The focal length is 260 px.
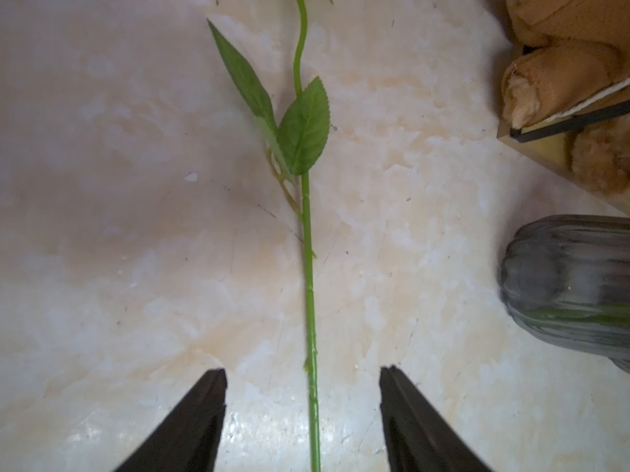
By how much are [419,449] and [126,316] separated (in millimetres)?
148

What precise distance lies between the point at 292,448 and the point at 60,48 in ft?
0.83

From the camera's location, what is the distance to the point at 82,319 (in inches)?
5.23

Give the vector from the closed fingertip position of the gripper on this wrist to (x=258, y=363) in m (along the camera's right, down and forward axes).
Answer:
(-0.031, 0.026, 0.071)

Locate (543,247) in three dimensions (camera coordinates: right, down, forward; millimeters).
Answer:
(180, 9, 219)

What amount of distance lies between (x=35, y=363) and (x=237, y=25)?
0.21 metres

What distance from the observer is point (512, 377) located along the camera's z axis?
253mm

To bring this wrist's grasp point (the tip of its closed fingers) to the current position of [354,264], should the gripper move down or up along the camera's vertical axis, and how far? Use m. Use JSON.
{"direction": "up", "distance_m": 0.031}

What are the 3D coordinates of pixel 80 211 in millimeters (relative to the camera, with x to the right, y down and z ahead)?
(-123, -12, 133)

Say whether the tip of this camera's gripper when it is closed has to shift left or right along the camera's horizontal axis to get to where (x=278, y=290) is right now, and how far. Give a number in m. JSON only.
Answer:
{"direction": "left", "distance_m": 0.019}

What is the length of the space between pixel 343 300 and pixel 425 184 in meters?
0.11

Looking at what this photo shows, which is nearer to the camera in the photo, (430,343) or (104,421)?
(104,421)

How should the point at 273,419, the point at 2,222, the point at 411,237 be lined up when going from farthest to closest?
the point at 411,237 > the point at 273,419 > the point at 2,222

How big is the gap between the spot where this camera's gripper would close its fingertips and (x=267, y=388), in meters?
0.09

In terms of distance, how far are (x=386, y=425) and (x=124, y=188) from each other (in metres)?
0.16

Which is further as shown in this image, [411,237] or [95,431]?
[411,237]

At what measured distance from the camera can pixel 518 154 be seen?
25.7cm

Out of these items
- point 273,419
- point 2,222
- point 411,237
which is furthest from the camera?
point 411,237

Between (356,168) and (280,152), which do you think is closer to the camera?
(280,152)

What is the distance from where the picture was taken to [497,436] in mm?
246

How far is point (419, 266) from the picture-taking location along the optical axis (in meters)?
0.21

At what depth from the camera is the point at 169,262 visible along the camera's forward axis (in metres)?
0.15

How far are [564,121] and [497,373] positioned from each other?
199 millimetres

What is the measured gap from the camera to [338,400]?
7.39 inches

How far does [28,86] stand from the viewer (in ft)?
0.41

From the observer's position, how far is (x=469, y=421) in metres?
0.23

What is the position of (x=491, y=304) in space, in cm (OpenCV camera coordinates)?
(15.4, 5.6, 24.3)
